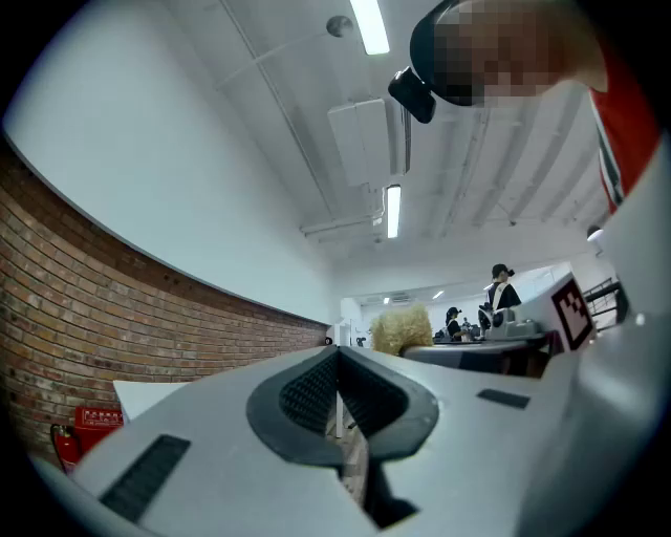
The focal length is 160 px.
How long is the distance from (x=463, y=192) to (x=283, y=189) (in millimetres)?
3083

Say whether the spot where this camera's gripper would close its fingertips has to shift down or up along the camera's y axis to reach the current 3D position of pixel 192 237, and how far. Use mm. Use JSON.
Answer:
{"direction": "up", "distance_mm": 265}

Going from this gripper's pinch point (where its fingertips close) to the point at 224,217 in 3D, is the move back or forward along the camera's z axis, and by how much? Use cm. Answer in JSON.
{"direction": "forward", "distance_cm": 101.3}

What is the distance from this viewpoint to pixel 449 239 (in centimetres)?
367.1

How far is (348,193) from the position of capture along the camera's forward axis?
8.335 feet

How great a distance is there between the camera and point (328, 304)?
3.583 m

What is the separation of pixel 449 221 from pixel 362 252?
88.99 inches

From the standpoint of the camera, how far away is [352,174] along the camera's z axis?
164.2 centimetres

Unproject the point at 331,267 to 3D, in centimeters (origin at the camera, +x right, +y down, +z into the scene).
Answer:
(-6.9, -3.2, 418.2)

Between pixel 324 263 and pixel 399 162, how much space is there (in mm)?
2541

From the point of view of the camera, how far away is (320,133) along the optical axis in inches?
63.87

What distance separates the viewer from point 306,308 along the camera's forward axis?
244.1cm

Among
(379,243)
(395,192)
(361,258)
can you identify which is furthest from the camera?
(361,258)

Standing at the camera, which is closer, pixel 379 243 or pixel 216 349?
pixel 216 349

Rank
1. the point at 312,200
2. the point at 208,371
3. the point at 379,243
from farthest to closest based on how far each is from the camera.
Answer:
the point at 379,243 → the point at 312,200 → the point at 208,371

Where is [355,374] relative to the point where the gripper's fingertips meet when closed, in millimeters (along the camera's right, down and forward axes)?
(5, 10, -26)

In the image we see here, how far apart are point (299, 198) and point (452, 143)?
2.490 meters

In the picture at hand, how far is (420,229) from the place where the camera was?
3561mm

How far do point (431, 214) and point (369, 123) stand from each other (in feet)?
8.784

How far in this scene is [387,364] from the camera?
7.4 centimetres

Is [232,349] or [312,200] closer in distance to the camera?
[232,349]

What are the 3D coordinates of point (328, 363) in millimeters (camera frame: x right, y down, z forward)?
(-4, 58, 90)

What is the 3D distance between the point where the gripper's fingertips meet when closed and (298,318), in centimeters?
249.9

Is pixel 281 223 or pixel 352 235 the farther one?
pixel 352 235

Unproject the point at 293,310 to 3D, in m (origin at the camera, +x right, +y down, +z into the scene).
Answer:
(-0.552, 0.558, 2.043)

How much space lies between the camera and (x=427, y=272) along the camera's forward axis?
3.588 m

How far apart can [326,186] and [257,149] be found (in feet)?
3.850
